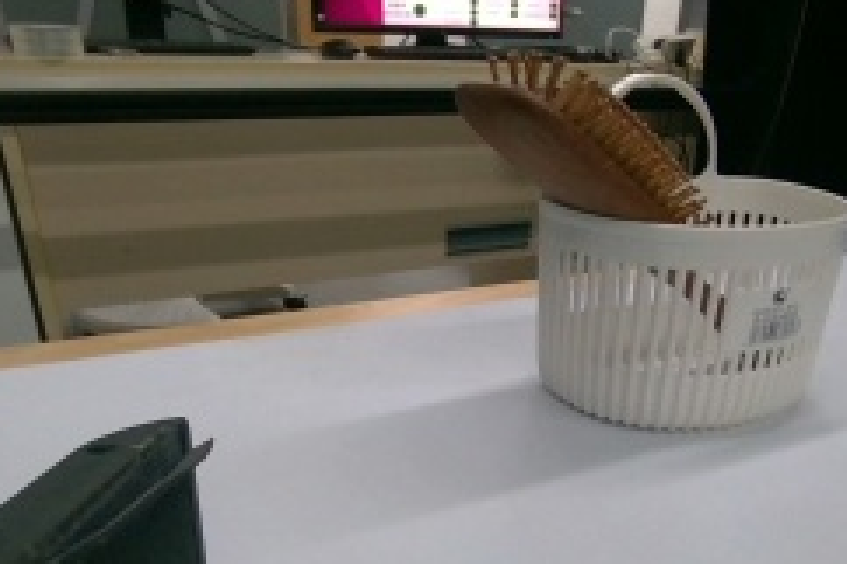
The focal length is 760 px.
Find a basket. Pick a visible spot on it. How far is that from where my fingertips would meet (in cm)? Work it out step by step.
Where the fingertips would meet: pixel (542, 450), depth ≈ 11.4 cm
Basket: pixel (684, 306), depth ≈ 33.4 cm
Ahead = object depth − fingertip depth = 33.4 − 11.4 = 22.0 cm
Right of the fingertips ≈ 8.1 cm
Down from the fingertips ≈ -4.9 cm
Straight-line distance = √(ahead² + right² + down²) = √(22.0² + 8.1² + (-4.9)²) = 24.0 cm
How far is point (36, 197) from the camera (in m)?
1.272
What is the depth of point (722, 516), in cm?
30.6
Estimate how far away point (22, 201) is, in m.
1.258
